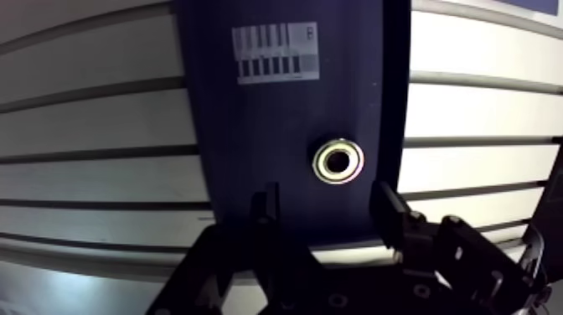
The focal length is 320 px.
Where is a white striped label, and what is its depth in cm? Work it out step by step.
Position in the image: (276, 52)
Opposite edges: (234, 55), (317, 50)
Span in pixels = √((317 - 234)² + (55 - 50)²) = 83 px
True span ≈ 5.0 cm
Depth = focal length · true span / span in pixels = 320 · 5.0 / 83 = 19.3 cm
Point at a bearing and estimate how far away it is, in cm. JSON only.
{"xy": [338, 161], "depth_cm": 21.7}
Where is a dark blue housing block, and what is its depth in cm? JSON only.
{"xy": [250, 126], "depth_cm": 20.8}
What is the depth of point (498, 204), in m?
0.25
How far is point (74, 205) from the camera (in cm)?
25.4
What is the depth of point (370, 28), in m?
0.18
